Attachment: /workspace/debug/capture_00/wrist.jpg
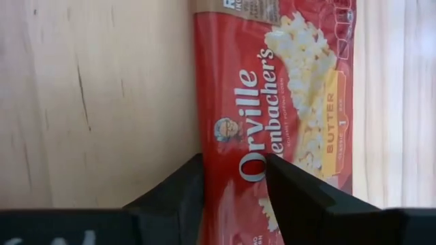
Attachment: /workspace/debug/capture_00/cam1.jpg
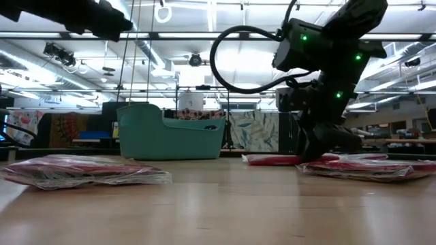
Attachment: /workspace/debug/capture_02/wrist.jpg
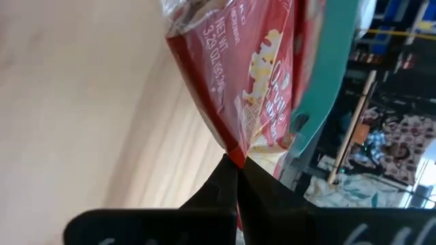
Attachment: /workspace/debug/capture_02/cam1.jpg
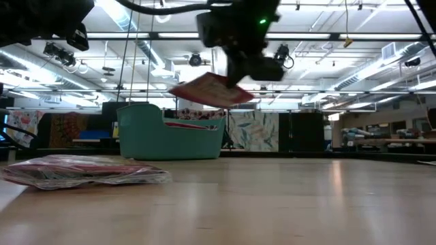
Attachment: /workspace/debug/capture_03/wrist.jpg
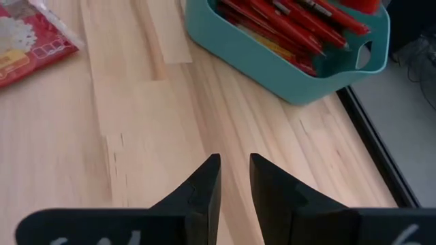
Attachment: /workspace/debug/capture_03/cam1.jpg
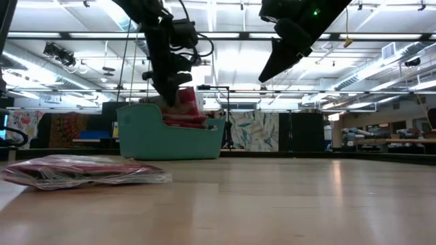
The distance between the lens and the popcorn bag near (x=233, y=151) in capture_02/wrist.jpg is 4 inches.
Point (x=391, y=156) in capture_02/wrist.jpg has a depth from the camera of 126 inches.
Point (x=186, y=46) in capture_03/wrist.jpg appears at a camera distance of 13 inches.
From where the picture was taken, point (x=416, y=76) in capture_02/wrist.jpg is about 90 inches away.
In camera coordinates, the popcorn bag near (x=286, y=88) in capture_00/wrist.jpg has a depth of 4 inches.
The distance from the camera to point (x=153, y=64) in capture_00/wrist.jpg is 4 inches.
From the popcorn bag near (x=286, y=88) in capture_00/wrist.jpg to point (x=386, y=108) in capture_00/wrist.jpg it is 5 inches.
